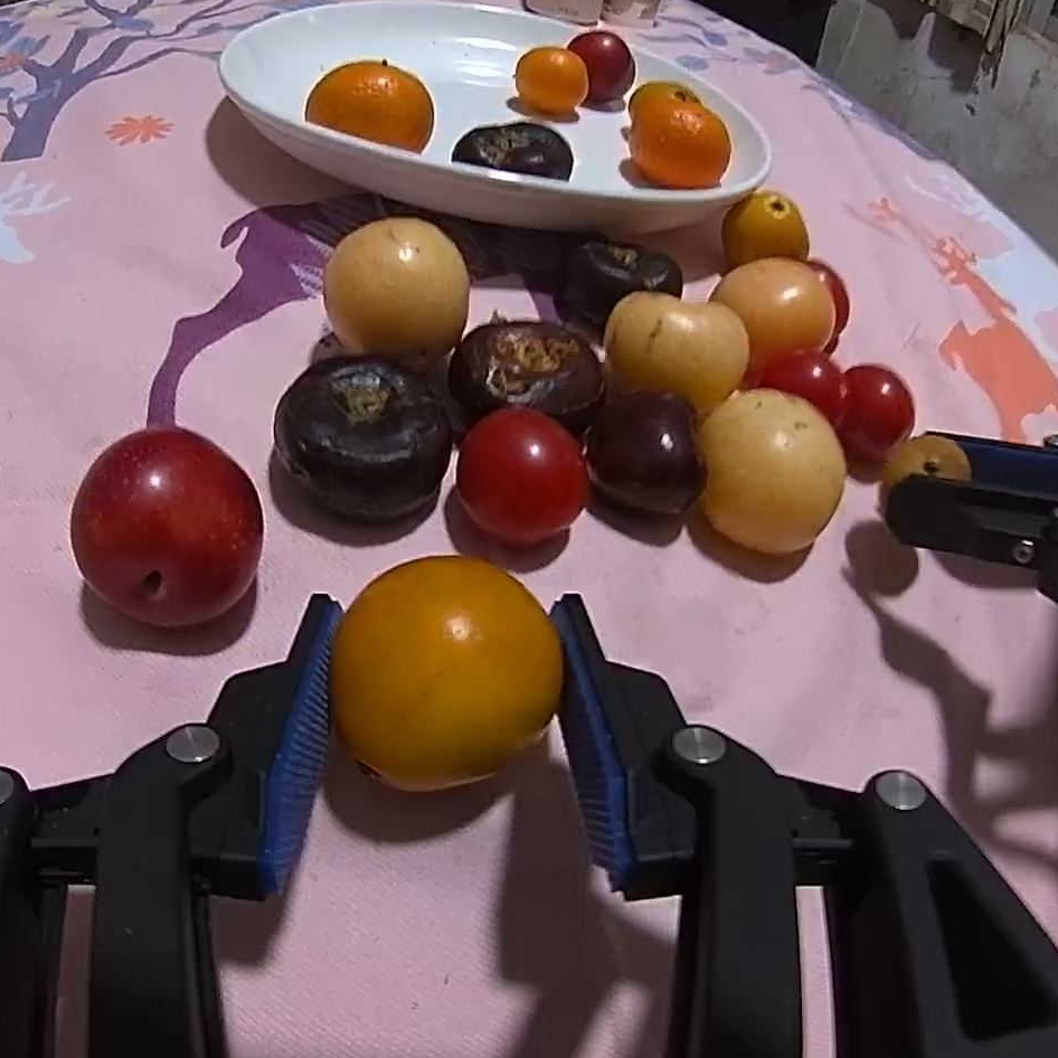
- Scanning the photo from the right edge inward, does the red tomato at [523, 483] show up earlier than the dark fruit at [362, 433]?
= yes
- If this image were projected onto a thin screen and watched from in front of the screen, would the dark fruit at [362, 433] appear to the left or right of the red tomato at [523, 483]?
= left
- Moving straight from the camera at a steady speed, which of the orange-yellow fruit at [369, 100] or the dark fruit at [362, 433] would be reached sooner?
= the dark fruit
- If a sensor reports each object's distance from the lens in meters, which reading would be lower, the orange-yellow fruit at [369, 100] or the red tomato at [523, 483]?
= the red tomato
